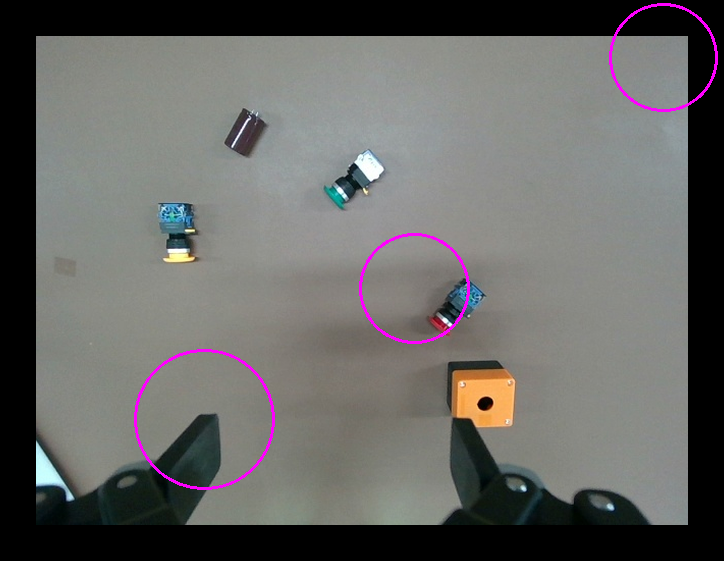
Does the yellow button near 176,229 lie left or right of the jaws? Left.
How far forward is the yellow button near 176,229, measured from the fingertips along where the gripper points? About 14.3 in.
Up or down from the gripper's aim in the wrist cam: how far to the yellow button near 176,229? Up: 3.4 in.
